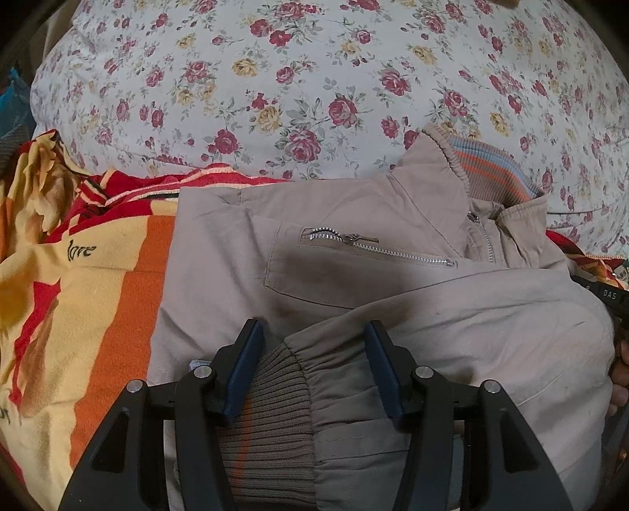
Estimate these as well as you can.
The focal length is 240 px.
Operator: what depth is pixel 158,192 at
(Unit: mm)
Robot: roughly 199 mm
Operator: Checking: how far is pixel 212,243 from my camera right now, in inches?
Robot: roughly 5.1 in
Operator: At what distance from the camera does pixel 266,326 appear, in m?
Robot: roughly 0.113 m
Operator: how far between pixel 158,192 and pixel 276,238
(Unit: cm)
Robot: roughly 15.6 cm
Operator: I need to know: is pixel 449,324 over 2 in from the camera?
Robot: yes
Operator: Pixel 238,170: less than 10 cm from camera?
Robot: no
